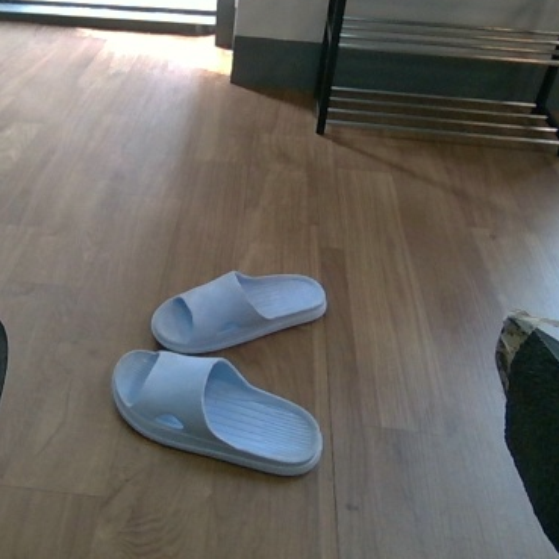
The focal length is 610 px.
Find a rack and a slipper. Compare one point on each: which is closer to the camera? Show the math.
Rack: at (490, 120), depth ≈ 129.0 cm
Slipper: at (190, 403), depth ≈ 63.8 cm
Comparison: 63.8 < 129.0
Answer: slipper
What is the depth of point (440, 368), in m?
0.723
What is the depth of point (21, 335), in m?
0.765
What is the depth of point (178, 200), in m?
1.028
